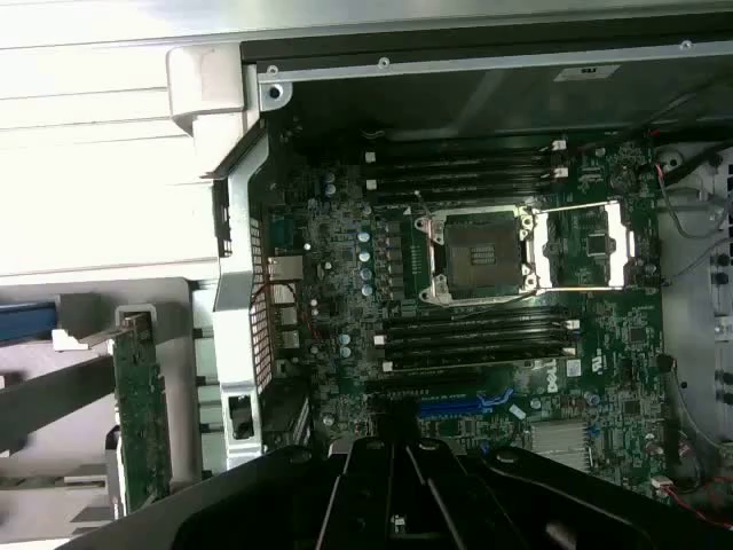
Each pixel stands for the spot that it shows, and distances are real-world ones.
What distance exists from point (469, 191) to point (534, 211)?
2.08 inches

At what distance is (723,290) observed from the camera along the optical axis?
370 millimetres

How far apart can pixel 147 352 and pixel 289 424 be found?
130 mm

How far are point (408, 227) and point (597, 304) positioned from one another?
0.162m

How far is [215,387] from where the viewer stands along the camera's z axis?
373 mm

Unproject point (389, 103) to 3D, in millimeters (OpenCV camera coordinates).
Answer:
(15, -106, 269)

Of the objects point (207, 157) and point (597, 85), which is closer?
point (207, 157)

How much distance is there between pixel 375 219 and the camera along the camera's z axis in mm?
351

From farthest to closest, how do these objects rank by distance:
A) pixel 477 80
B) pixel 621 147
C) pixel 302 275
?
pixel 621 147, pixel 302 275, pixel 477 80

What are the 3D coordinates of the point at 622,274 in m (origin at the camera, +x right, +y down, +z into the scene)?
(0.176, -0.004, 0.307)

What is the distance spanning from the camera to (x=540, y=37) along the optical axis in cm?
20.1

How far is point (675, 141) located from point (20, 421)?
504 mm

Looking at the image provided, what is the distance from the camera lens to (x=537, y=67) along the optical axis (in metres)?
0.205

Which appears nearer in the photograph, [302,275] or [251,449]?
[251,449]

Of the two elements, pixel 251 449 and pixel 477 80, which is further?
pixel 477 80

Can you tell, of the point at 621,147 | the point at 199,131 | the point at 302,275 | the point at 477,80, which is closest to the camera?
the point at 199,131

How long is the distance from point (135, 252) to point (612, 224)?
36.5 cm

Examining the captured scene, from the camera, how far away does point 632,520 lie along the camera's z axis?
79 mm

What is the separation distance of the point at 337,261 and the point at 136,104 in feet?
0.692

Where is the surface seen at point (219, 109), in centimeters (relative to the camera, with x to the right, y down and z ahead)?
(-6.5, -7.6, 20.0)

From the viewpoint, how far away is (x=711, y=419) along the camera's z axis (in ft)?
1.227

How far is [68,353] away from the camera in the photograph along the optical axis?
365 millimetres

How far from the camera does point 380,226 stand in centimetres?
35.1
